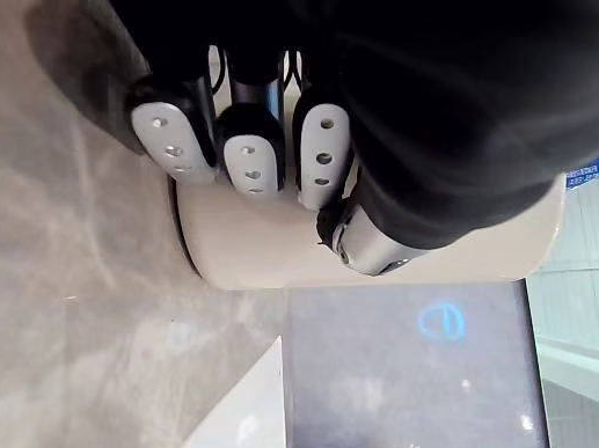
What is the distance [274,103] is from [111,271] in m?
0.07

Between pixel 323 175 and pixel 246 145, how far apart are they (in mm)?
24

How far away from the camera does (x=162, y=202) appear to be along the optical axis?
0.360ft

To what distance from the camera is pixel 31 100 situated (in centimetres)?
6.3

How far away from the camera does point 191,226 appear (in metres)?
0.12

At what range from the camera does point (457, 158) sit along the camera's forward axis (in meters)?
0.05

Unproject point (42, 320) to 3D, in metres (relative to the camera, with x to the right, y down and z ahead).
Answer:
(-0.045, 0.017, 0.063)

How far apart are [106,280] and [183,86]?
0.05 meters

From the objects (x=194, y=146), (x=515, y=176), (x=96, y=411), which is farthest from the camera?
(x=194, y=146)

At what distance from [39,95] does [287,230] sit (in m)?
0.08

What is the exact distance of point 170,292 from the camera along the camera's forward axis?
0.367 feet

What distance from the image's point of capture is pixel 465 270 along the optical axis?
5.23 inches

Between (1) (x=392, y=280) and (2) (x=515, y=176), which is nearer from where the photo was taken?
(2) (x=515, y=176)

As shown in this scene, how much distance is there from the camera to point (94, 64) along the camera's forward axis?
0.08 m

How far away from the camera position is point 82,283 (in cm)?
7.3

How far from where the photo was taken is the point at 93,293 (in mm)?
76

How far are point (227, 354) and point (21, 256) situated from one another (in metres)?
0.12

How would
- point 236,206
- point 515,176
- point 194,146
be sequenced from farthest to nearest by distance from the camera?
1. point 236,206
2. point 194,146
3. point 515,176

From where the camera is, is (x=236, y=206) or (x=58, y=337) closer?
(x=58, y=337)

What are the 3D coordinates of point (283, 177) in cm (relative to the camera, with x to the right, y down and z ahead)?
(-0.5, -1.5, 11.1)

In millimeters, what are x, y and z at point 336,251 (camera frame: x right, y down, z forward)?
(13, 9, 117)

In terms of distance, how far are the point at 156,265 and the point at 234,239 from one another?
28 millimetres

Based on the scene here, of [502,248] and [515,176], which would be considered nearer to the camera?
[515,176]
